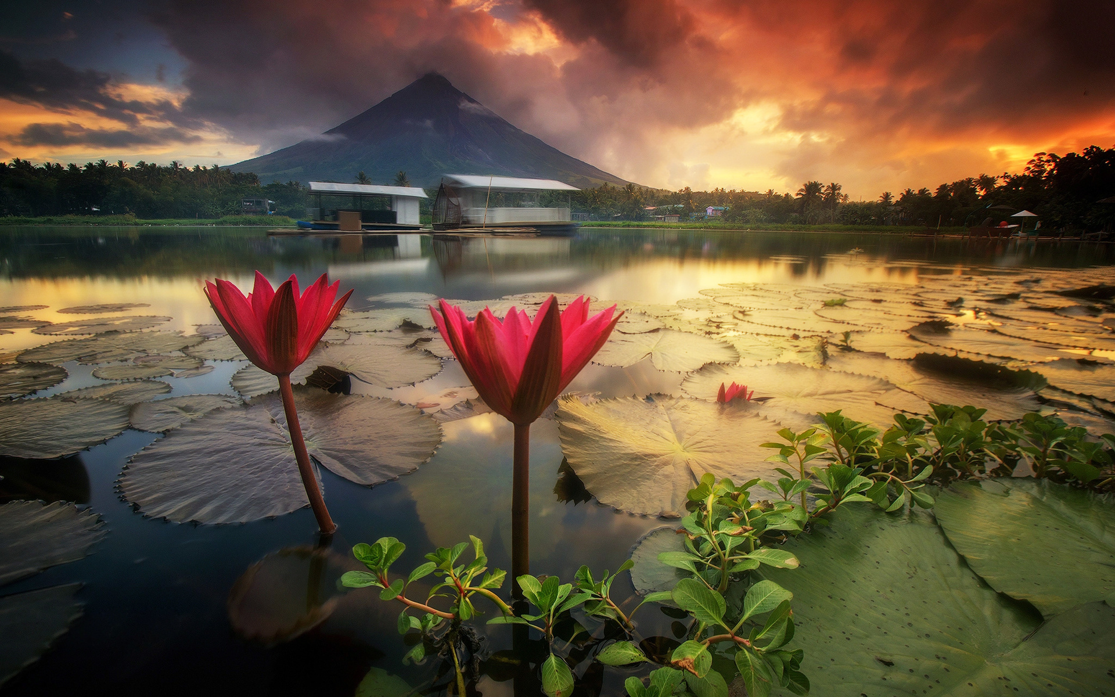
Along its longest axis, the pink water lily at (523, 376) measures 0.200 metres.
